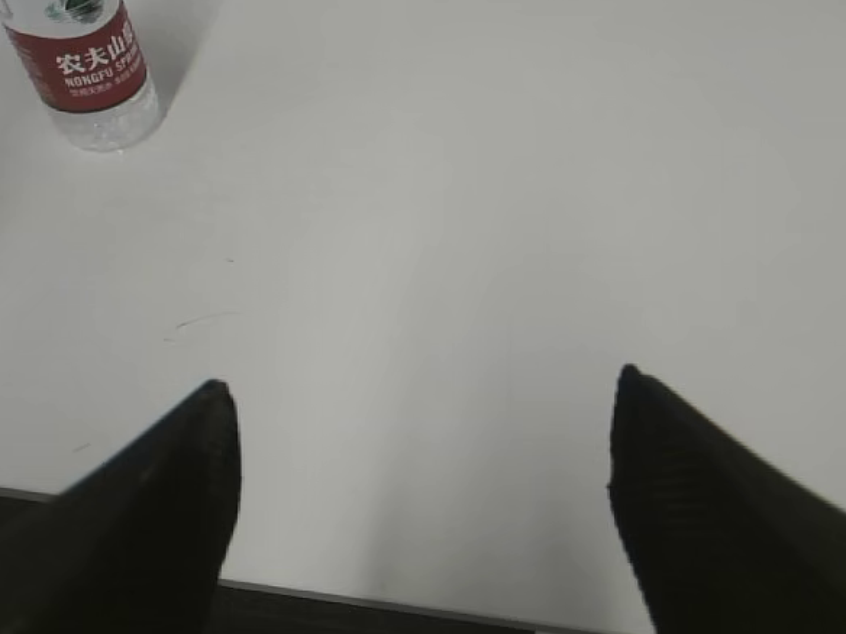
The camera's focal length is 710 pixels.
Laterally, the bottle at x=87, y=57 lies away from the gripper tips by 0.177m to the left.
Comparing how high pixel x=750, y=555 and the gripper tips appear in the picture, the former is lower.
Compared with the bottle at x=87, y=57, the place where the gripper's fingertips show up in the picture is lower.
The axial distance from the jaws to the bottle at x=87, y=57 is 0.306m.
